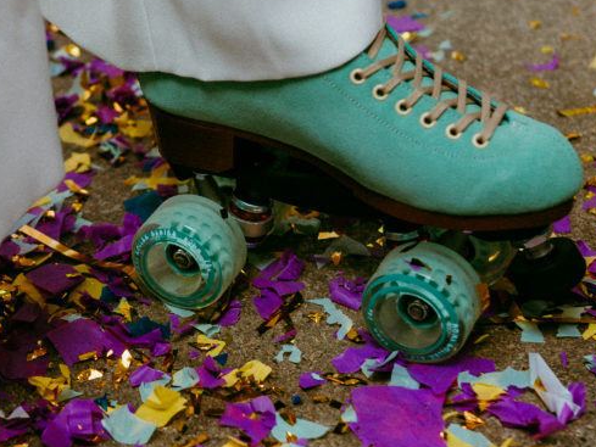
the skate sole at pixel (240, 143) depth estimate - 94.0 cm
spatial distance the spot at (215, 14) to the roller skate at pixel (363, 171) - 12.3 cm
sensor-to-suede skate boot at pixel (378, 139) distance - 88.6 cm
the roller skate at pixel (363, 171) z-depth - 89.7 cm
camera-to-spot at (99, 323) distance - 95.7 cm
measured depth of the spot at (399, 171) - 88.6 cm
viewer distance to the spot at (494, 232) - 88.5 cm
